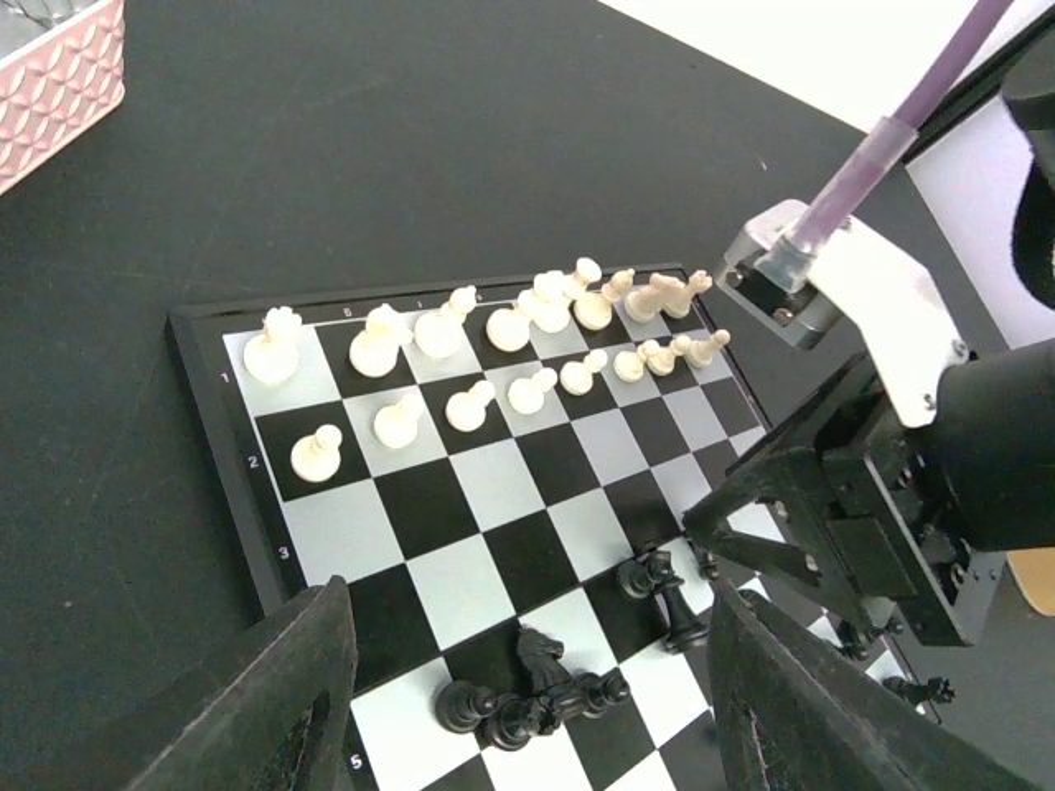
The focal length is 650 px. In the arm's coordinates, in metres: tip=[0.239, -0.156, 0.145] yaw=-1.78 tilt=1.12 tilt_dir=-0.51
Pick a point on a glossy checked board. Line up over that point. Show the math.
Glossy checked board: at (495, 482)
Where the gripper would land: (302, 722)
Gap right in the image: about 0.052 m
Gap up in the image: about 0.087 m
Image right, in the arm's axes = (cos(yaw), sin(yaw)) = (cos(-1.78), sin(-1.78)) = (-0.208, -0.978)
Image up, in the arm's axes = (-sin(yaw), cos(yaw)) = (0.978, -0.208)
Move = gap right * image right + gap up * image up = 0.052 * (-0.208, -0.978) + 0.087 * (0.978, -0.208) = (0.074, -0.069) m
Target = tip + move = (0.239, -0.156) + (0.074, -0.069) = (0.313, -0.225) m
Distance to move = sqrt(0.074^2 + (-0.069)^2) = 0.101 m
Already lined up (within 0.02 m)? 0.101 >= 0.02, so no
